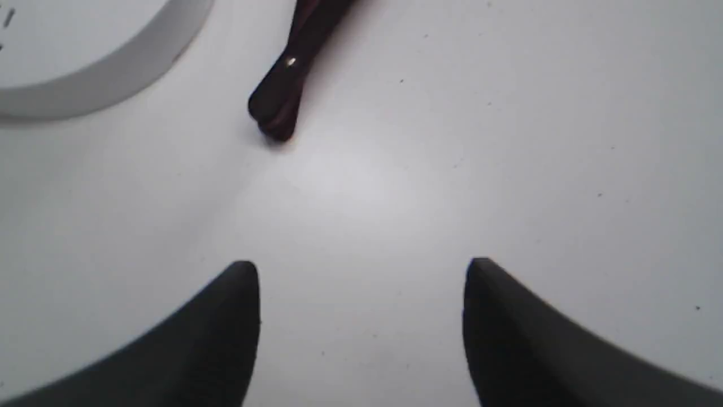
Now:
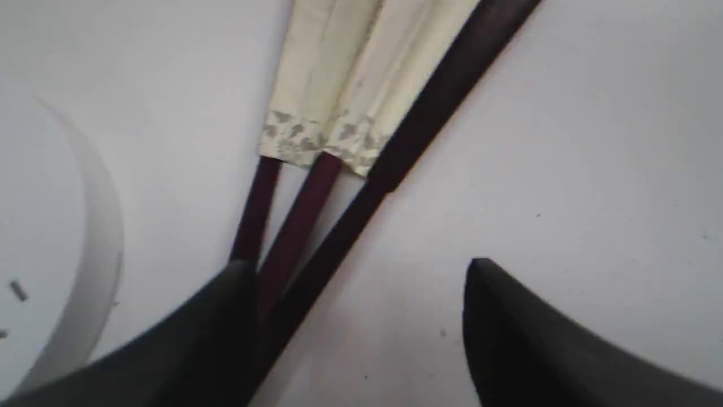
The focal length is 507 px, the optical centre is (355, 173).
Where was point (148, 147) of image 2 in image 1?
out of view
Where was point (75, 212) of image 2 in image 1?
out of view
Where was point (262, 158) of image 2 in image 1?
out of view
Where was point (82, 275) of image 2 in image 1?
out of view
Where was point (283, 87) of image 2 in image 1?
out of view
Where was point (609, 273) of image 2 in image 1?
out of view
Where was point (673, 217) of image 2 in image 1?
out of view
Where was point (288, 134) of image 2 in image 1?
out of view
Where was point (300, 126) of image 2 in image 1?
out of view
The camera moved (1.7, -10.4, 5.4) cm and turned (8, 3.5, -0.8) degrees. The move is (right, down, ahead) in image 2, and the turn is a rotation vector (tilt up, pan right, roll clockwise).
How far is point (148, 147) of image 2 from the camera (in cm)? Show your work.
Match in image 1: out of view, so can't triangulate
Estimated depth ≈ 21.7 cm
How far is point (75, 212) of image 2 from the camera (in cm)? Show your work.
Match in image 1: out of view, so can't triangulate
Estimated depth ≈ 17.5 cm
